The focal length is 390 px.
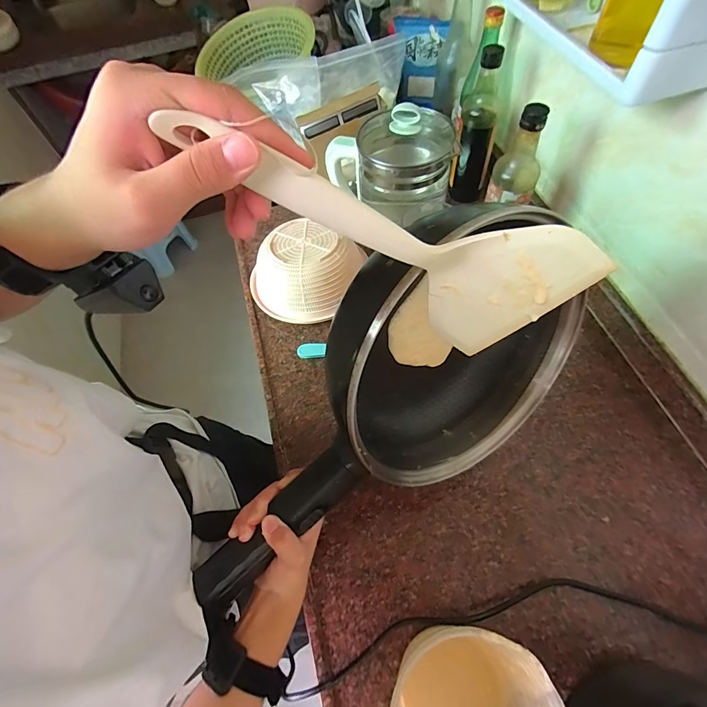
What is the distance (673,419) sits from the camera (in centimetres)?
52.7

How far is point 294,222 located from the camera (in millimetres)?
652

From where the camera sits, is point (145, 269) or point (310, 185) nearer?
point (310, 185)

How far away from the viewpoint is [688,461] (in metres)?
0.503

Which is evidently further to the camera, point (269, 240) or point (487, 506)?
point (269, 240)

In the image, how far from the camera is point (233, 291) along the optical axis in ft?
5.627

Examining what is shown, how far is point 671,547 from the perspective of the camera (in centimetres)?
45.5

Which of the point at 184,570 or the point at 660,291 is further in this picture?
the point at 660,291

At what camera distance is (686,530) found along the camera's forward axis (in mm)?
462

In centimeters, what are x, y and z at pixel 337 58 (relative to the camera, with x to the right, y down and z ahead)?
(-2.9, -53.3, 69.7)

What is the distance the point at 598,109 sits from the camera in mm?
521

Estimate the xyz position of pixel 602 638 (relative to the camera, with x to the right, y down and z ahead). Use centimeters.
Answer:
(27.0, 30.9, 41.9)

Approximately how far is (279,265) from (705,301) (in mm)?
557

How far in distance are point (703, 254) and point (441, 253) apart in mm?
417

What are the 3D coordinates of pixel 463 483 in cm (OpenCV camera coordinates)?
(14.5, 17.1, 50.8)

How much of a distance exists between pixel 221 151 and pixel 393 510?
1.496 feet

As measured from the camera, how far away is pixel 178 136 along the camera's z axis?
0.524ft

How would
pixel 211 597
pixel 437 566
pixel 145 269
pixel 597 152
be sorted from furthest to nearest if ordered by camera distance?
pixel 597 152 > pixel 437 566 > pixel 211 597 > pixel 145 269

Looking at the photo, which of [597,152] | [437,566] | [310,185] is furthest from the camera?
[597,152]

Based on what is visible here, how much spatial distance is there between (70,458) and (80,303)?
0.126 m

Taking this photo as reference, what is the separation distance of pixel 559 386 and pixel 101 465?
1.848 feet

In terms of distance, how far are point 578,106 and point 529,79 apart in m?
0.127

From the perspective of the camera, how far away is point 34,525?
0.622 ft
